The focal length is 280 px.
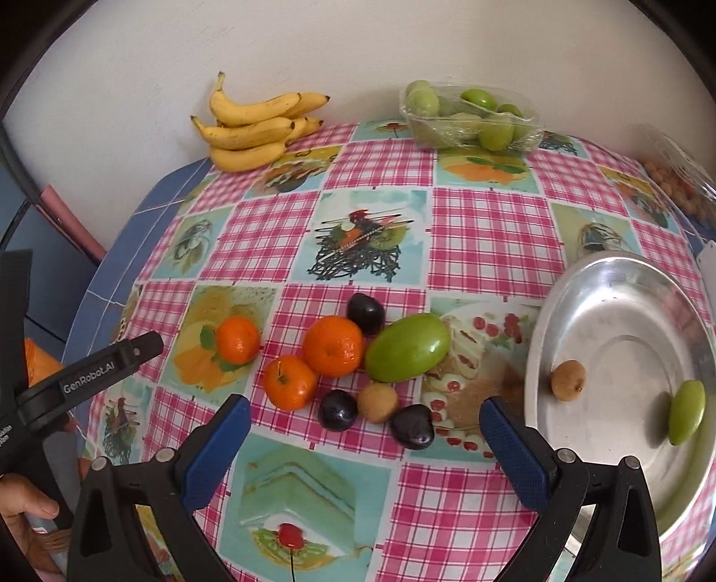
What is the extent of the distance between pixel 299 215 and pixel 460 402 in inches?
9.45

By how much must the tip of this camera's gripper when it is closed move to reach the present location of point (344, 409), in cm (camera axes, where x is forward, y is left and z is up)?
(3.0, 1.2, -2.0)

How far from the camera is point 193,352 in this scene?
0.751 ft

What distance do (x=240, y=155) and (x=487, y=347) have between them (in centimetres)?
42.9

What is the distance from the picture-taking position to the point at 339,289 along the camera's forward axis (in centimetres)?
22.3

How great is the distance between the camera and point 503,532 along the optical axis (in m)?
0.115

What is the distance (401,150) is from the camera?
1.020ft

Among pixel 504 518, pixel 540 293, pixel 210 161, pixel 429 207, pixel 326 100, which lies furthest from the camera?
pixel 210 161

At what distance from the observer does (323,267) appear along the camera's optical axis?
0.239 metres

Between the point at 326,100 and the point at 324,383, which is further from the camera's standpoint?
the point at 326,100

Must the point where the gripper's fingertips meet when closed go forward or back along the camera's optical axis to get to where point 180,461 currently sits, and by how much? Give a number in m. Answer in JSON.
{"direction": "back", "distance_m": 0.069}

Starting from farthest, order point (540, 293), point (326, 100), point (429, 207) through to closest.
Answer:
point (326, 100) > point (429, 207) > point (540, 293)

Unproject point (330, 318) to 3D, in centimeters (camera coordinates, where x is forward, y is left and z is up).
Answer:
(17.7, 2.1, -0.2)

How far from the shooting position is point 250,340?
195mm

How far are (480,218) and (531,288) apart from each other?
83 mm

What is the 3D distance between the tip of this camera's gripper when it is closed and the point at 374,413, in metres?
0.035

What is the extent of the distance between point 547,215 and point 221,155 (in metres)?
0.476

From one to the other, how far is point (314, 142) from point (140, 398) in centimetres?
43.0

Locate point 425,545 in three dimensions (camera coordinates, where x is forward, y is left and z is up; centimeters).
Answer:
(12.4, -3.9, -14.3)

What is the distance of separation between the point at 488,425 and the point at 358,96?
0.469 metres

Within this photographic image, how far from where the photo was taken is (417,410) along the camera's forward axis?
0.151 m

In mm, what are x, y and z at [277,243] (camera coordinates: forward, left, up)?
(267, 88, 74)

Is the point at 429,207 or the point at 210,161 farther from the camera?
the point at 210,161

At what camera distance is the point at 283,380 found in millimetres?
166

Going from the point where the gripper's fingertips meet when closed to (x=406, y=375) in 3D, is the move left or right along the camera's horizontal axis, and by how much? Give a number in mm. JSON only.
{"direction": "right", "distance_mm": 25}

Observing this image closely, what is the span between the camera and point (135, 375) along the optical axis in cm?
23.4

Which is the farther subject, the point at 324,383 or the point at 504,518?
the point at 324,383
